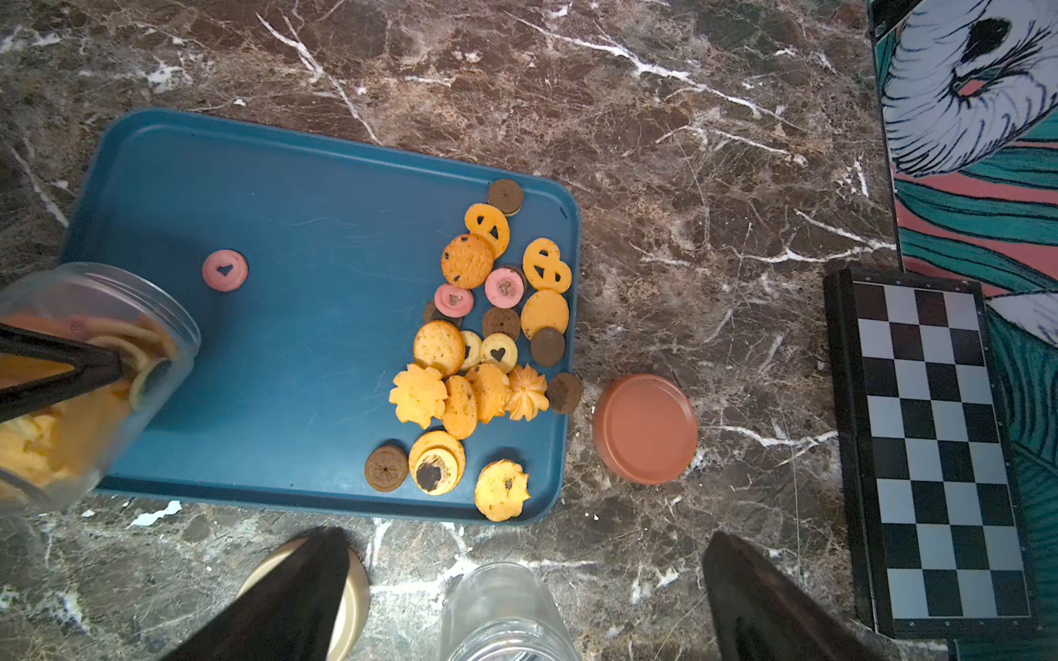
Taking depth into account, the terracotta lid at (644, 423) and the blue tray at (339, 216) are 29.5 centimetres apart.
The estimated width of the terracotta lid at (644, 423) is 8.5 centimetres.
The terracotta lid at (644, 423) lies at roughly 29.6 centimetres from the camera.
